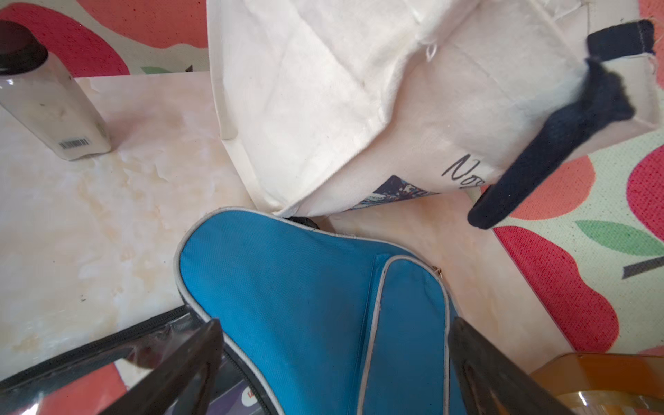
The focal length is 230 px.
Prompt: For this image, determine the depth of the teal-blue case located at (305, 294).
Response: Maybe 19.2 centimetres.

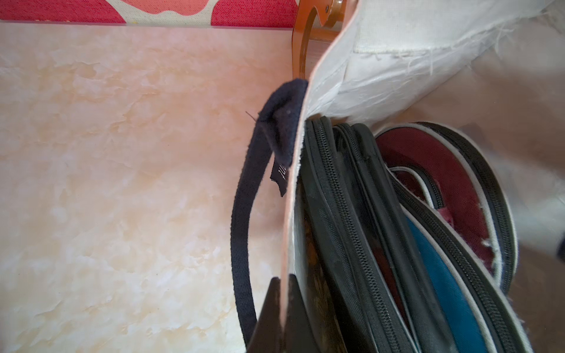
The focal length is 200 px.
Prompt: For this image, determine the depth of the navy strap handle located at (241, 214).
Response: Maybe 11.2 centimetres.

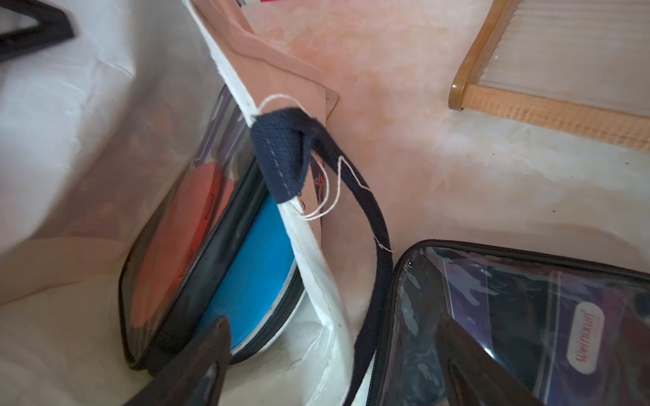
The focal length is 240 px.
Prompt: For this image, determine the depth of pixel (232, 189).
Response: Maybe 22.9 centimetres.

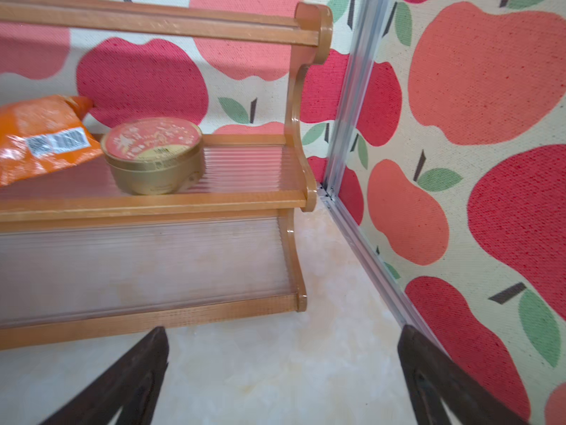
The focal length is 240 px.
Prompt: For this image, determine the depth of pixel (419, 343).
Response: Maybe 8.5 centimetres.

